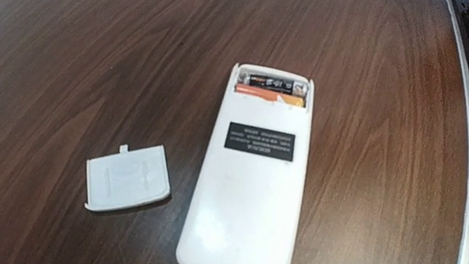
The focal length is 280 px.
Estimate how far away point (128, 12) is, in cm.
23.4
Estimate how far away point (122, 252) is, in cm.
13.7
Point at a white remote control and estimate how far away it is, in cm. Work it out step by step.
Position in the image: (250, 192)
Edges: (201, 165), (304, 189)
Apparent span = √((304 - 201)² + (189 - 165)²) = 106 px
Real span ≈ 5.4 cm
Distance from the camera = focal length · real span / apparent span = 280 · 5.4 / 106 = 14.3 cm
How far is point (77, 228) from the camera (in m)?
0.14
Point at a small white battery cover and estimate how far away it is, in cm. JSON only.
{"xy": [127, 180], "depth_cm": 15.4}
